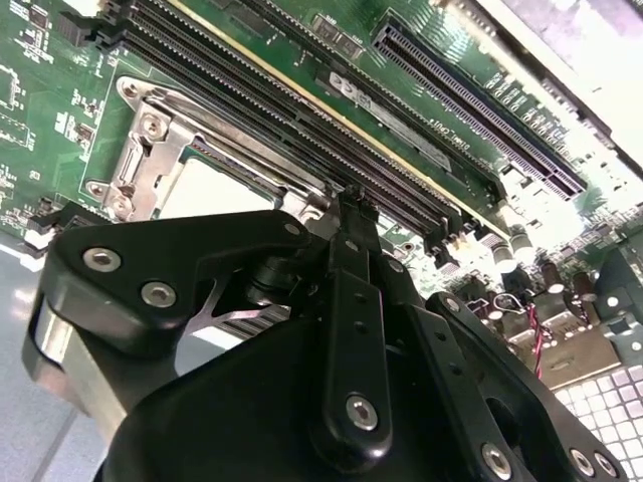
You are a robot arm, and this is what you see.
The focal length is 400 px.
**camera to the point at [132, 429] distance pls
(Unit: inches) Just the number.**
2.1

**Which of the point at [312, 414] and the point at [23, 428] is at the front, depth-wise?**
point at [312, 414]

**the depth at the point at [470, 97] (inches)? Just the number.**
4.6

